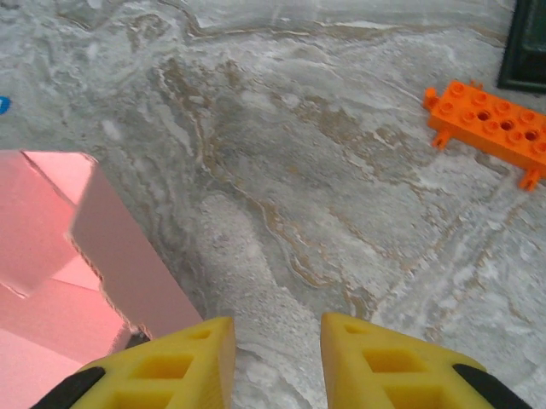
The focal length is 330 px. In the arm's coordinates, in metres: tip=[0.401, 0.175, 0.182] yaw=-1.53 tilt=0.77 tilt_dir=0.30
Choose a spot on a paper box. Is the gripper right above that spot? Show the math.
Paper box: pixel (51, 256)
Where the gripper would land: (332, 315)
Error right in the image ≈ -0.099 m
Error up in the image ≈ 0.028 m
Image right, in the arm's axes = (cos(yaw), sin(yaw)) = (cos(-1.53), sin(-1.53)) = (0.041, -0.999)
Image up, in the arm's axes = (-sin(yaw), cos(yaw)) = (0.999, 0.041)
Move = error right × image right + error up × image up = -0.099 × (0.041, -0.999) + 0.028 × (0.999, 0.041) = (0.024, 0.100) m
New position = tip + move = (0.401, 0.175) + (0.024, 0.100) = (0.425, 0.275) m
Distance to move = √(0.024² + 0.100²) = 0.103 m
Lined up (within 0.02 m)? 0.103 ≥ 0.02, so no
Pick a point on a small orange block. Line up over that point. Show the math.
Small orange block: pixel (490, 128)
Where the gripper would land: (332, 315)
Error right in the image ≈ 0.121 m
Error up in the image ≈ 0.121 m
Image right, in the arm's axes = (cos(yaw), sin(yaw)) = (cos(-1.53), sin(-1.53)) = (0.041, -0.999)
Image up, in the arm's axes = (-sin(yaw), cos(yaw)) = (0.999, 0.041)
Move = error right × image right + error up × image up = 0.121 × (0.041, -0.999) + 0.121 × (0.999, 0.041) = (0.126, -0.116) m
New position = tip + move = (0.401, 0.175) + (0.126, -0.116) = (0.527, 0.059) m
Distance to move = √(0.126² + (-0.116)²) = 0.171 m
Lined up to begin with (within 0.02 m)? 0.171 ≥ 0.02, so no
